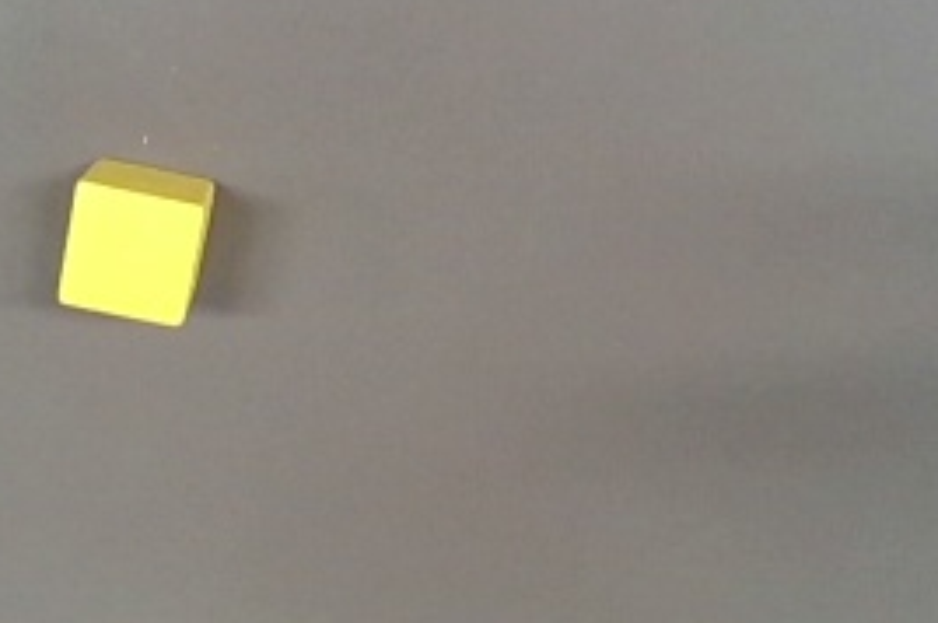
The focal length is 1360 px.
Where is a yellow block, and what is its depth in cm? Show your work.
Pixel: (138, 218)
Opposite edges: (71, 228), (201, 254)
Span in pixels = √((201 − 71)² + (254 − 228)²) = 133 px
Real span ≈ 5.0 cm
Distance = focal length × real span ÷ span in pixels = 1360 × 5.0 ÷ 133 = 51.1 cm
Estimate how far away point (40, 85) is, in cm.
55.0
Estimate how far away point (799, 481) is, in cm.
59.5
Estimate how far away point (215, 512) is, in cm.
59.6
